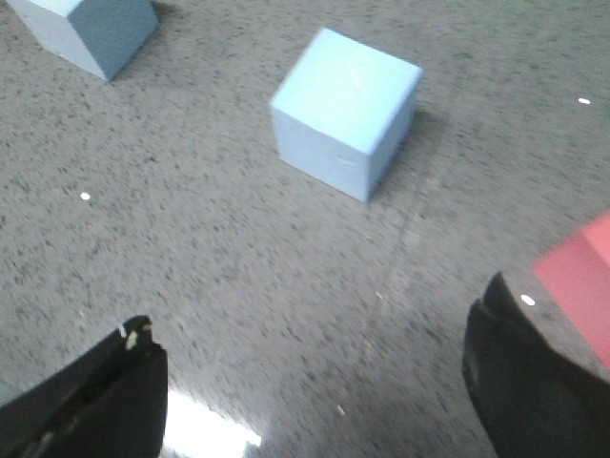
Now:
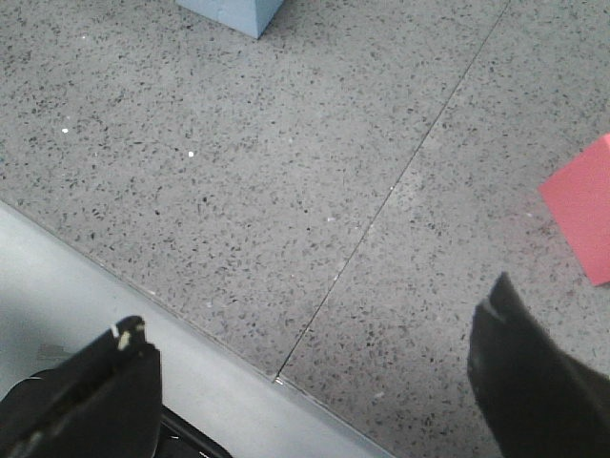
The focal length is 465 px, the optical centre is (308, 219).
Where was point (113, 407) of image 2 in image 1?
on the gripper
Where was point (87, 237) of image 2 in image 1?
hidden
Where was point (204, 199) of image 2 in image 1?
[195, 349]
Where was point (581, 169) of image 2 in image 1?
[571, 260]
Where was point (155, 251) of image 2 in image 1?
hidden
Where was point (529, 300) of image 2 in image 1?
hidden
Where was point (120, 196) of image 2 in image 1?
hidden
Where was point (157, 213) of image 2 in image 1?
hidden
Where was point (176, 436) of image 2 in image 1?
out of view
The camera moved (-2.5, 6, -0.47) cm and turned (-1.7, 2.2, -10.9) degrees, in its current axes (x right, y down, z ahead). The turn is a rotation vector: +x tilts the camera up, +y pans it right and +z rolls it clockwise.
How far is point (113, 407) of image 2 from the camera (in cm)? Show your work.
Same point in image 1: it moves with the camera, so can't triangulate
Depth ~ 9.4 cm
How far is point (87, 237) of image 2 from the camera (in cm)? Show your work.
Same point in image 1: hidden, so can't triangulate
Depth ~ 24.9 cm
